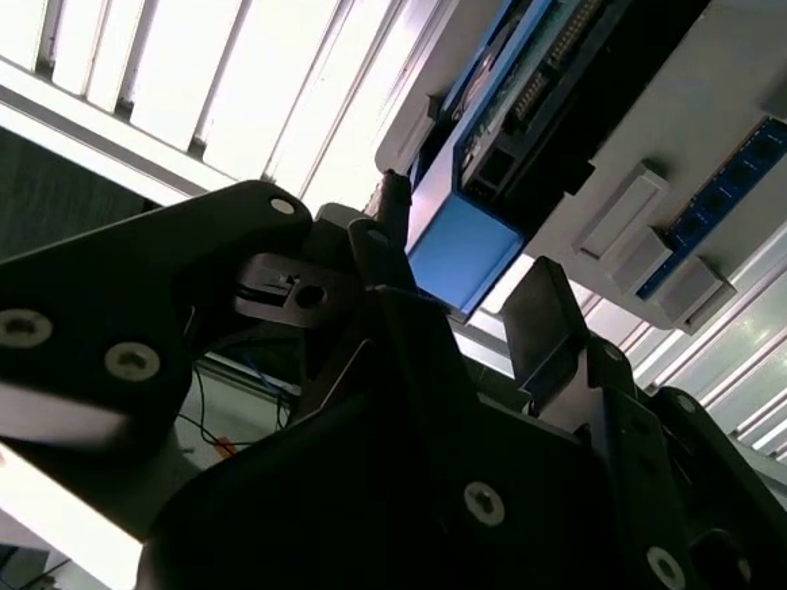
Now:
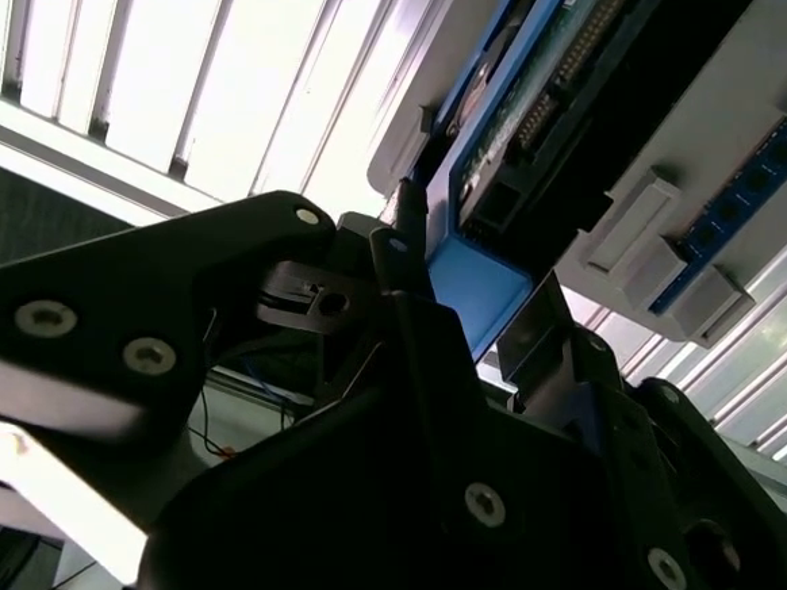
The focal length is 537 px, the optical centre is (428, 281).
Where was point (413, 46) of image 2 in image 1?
[422, 39]
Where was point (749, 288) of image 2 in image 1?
[732, 280]
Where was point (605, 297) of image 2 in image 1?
[595, 283]
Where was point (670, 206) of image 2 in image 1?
[658, 197]
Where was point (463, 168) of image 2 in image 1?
[465, 143]
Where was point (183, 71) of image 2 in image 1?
[206, 55]
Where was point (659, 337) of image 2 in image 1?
[646, 325]
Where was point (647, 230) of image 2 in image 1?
[636, 220]
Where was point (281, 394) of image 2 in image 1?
[278, 385]
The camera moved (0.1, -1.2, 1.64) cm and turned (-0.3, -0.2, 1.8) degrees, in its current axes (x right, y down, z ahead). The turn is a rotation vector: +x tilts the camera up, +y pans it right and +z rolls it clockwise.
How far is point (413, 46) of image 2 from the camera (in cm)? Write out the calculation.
Match in image 1: (422, 39)
Lens distortion: small
Corrected for the turn = (422, 39) rotated by (0.3, 0.2, -1.8) degrees = (416, 36)
Shift in y = 36 − 46 = -10 px
Pixels from centre = 36 − 281 = -245 px
Depth = (focal length × move down − pixels from centre × move ahead) ÷ shift = (537 × (-1.2) − (-245) × 1.64) ÷ (-10) = (-644.4 − (-401.8)) ÷ (-10) = -242.6 ÷ (-10) = 24.3 cm
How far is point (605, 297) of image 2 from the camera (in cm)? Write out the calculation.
Match in image 1: (595, 283)
Lens distortion: small
Corrected for the turn = (595, 283) rotated by (0.3, 0.2, -1.8) degrees = (597, 275)
Shift in y = 275 − 297 = -22 px
Pixels from centre = 275 − 281 = -6 px
Depth = (focal length × move down − pixels from centre × move ahead) ÷ shift = (537 × (-1.2) − (-6) × 1.64) ÷ (-22) = (-644.4 − (-9.84)) ÷ (-22) = -634.56 ÷ (-22) = 28.8 cm
